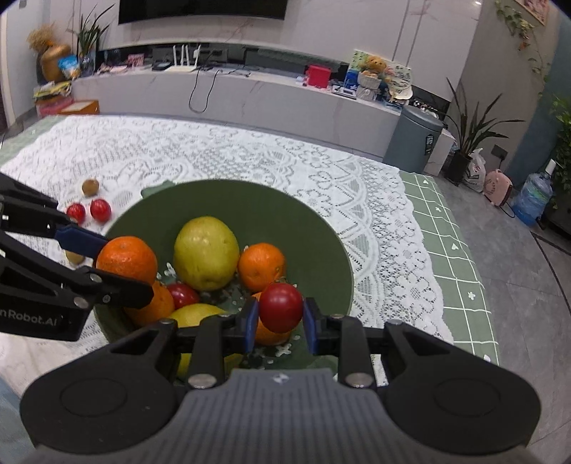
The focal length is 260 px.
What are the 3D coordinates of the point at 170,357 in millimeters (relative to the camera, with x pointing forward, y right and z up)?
(76, -36, -38)

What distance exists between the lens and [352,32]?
4.046ft

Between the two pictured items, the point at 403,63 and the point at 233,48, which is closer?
the point at 403,63

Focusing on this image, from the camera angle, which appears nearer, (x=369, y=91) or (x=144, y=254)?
(x=144, y=254)

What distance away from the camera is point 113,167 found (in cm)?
38.2

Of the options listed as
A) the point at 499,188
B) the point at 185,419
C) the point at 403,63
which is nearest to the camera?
the point at 185,419

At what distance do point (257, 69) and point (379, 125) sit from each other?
0.87m

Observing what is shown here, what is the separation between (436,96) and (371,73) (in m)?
0.51

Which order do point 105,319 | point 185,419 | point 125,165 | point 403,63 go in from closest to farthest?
point 185,419 → point 105,319 → point 125,165 → point 403,63

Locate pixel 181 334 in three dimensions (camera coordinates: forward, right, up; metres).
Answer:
(0.088, -0.036, -0.034)

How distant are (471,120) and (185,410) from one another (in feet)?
6.71

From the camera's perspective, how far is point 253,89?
1373mm

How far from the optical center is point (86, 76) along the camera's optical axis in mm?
1357

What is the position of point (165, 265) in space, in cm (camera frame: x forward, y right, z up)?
(25.6, -11.8, -2.6)

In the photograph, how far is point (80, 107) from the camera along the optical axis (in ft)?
4.45

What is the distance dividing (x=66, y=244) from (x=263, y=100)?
151.7 centimetres

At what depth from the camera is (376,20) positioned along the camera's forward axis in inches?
44.95

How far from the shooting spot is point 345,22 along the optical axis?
1.19 metres

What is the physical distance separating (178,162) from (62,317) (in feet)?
1.27

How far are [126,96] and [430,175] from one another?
84.51 inches

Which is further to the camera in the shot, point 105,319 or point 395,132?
point 395,132

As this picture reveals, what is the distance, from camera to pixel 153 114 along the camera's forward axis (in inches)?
60.04

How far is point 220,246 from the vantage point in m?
0.23
